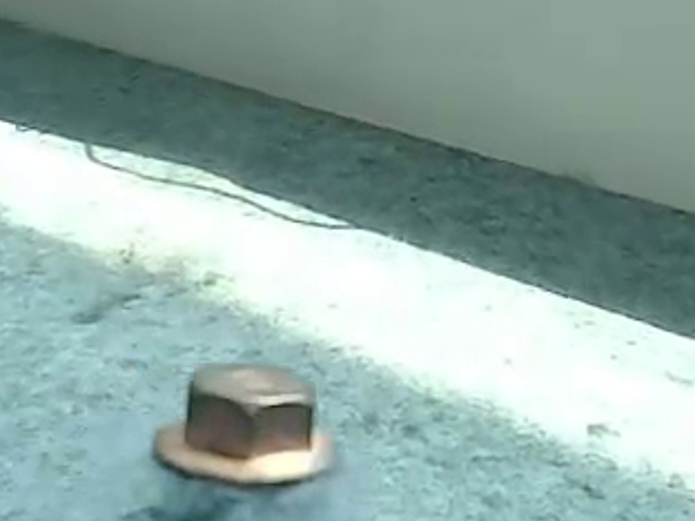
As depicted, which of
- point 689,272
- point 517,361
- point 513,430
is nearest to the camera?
point 513,430

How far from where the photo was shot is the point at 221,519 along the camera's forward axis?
0.104 meters

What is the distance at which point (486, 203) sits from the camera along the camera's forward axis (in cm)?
47.5

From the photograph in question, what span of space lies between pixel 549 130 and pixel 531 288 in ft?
0.387

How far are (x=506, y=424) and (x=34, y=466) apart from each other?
0.154 m

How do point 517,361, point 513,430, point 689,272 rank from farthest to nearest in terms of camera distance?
point 689,272 → point 517,361 → point 513,430

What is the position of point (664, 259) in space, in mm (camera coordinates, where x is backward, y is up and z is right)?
(-437, 0, 134)

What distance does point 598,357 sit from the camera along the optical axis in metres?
0.372

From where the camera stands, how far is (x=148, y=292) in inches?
15.52

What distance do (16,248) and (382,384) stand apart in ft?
0.573

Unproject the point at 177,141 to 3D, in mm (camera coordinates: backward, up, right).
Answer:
(-523, 62, -88)

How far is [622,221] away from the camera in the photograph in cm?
46.5

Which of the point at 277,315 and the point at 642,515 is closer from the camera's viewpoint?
the point at 642,515

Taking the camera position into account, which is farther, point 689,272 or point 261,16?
point 261,16

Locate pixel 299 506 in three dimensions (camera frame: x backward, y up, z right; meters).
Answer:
(-0.106, -0.026, -0.005)

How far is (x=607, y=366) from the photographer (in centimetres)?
36.7

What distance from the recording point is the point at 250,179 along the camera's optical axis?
0.486 metres

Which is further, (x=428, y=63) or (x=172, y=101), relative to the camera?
(x=172, y=101)

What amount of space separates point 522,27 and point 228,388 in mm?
415

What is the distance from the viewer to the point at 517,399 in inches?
13.65

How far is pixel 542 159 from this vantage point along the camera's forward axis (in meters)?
0.509

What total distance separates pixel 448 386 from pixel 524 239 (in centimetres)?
11.7

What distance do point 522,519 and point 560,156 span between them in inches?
9.73
